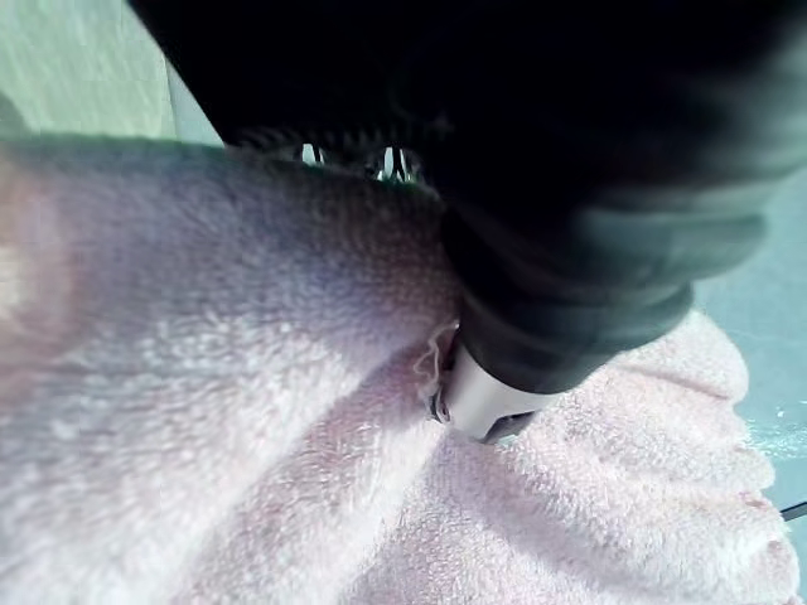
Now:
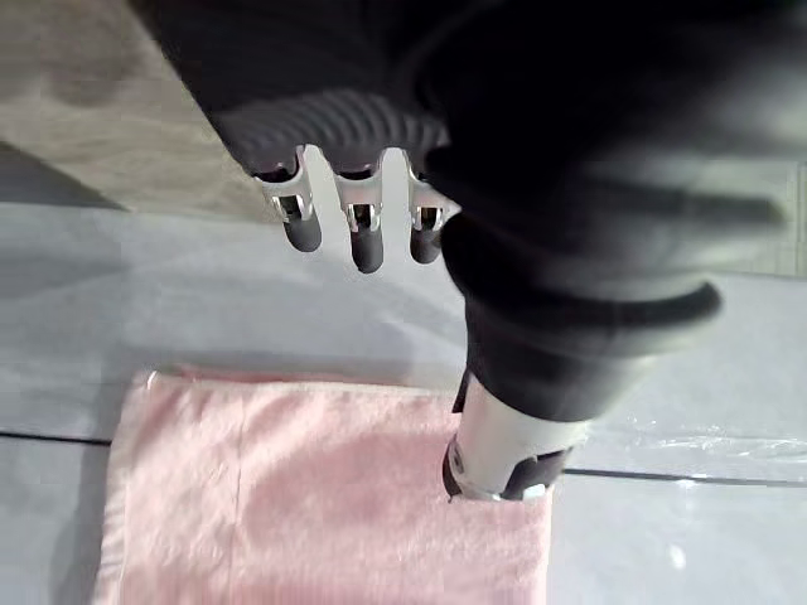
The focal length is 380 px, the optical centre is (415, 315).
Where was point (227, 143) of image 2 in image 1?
on the gripper
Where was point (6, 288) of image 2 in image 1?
out of view
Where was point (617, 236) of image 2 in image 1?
on the gripper
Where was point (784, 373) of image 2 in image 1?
out of view
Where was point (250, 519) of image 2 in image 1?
out of view
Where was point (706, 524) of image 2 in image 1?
out of view
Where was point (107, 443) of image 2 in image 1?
out of view
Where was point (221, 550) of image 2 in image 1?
out of view
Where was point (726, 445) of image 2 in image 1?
out of view
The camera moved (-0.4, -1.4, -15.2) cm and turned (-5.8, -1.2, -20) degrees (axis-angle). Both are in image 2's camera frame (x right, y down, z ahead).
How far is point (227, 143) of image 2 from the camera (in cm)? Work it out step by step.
In image 1: it moves with the camera, so can't triangulate
Depth by eye ≈ 8.9 cm
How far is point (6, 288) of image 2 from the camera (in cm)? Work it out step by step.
In image 1: out of view, so can't triangulate
Depth by eye ≈ 32.9 cm
